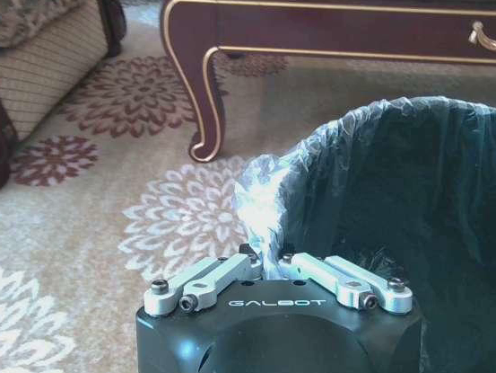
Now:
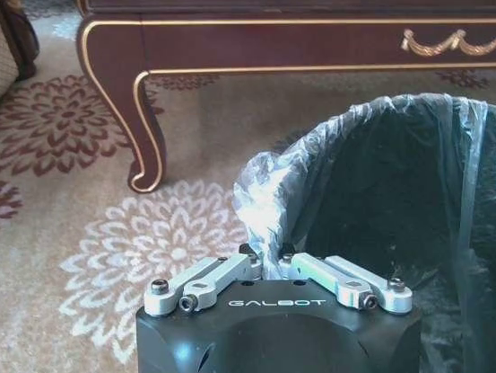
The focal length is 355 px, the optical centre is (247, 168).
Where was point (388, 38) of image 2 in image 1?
[456, 29]
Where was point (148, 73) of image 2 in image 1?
[218, 48]
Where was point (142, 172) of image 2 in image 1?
[201, 142]
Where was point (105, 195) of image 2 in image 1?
[167, 160]
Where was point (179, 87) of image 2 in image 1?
[246, 74]
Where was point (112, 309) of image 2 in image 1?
[161, 254]
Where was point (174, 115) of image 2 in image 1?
[237, 98]
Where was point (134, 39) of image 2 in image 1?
[208, 16]
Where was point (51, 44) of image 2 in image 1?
[137, 28]
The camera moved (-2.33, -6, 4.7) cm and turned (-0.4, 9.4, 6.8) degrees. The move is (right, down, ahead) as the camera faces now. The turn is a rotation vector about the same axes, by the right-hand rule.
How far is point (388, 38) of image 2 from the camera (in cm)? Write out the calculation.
Match in image 1: (456, 29)
Lens distortion: small
With the camera's turn undone = (456, 29) rotated by (0.4, -9.4, -6.8) degrees = (368, 18)
Disparity in x = 368 − 388 = -20 px
Pixels from centre = 368 − 247 = 121 px
Depth = (focal length × move right − pixels from centre × move ahead) ÷ disparity = (355 × (-2.33) − 121 × 4.7) ÷ (-20) = (-827.15 − 568.7) ÷ (-20) = -1395.85 ÷ (-20) = 69.8 cm
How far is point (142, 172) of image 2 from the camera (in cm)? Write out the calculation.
Match in image 1: (201, 142)
Lens distortion: small
With the camera's turn undone = (201, 142) rotated by (0.4, -9.4, -6.8) degrees = (137, 148)
Disparity in y = 148 − 172 = -24 px
Pixels from centre = 148 − 168 = -20 px
Depth = (focal length × move down − pixels from centre × move ahead) ÷ disparity = (355 × (-6) − (-20) × 4.7) ÷ (-24) = (-2130 − (-94)) ÷ (-24) = -2036 ÷ (-24) = 84.8 cm
